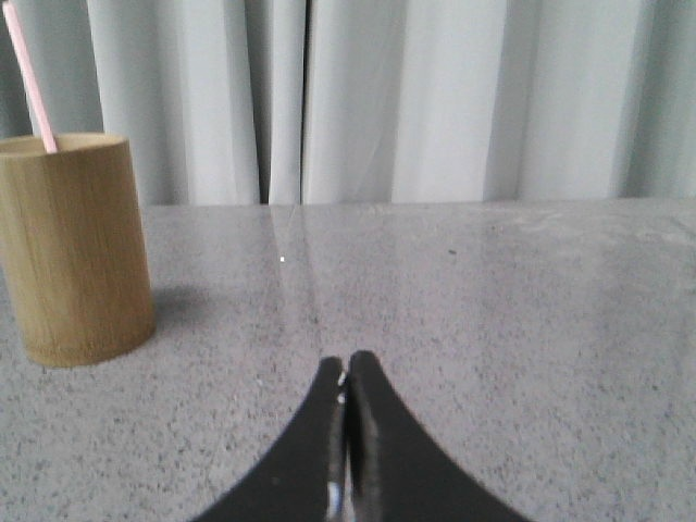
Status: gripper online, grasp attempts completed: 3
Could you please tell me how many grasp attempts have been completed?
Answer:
3 grasp attempts
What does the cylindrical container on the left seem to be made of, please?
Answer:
Wood or bamboo
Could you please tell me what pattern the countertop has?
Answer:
Small dark speckles
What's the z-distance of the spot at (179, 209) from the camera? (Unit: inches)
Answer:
26.5 inches
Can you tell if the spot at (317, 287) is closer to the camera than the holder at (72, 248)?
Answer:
no
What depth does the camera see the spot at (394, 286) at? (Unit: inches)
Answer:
17.2 inches
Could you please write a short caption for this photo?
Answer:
A robot gripper points across a countertop towards a cylindrical container on the left.
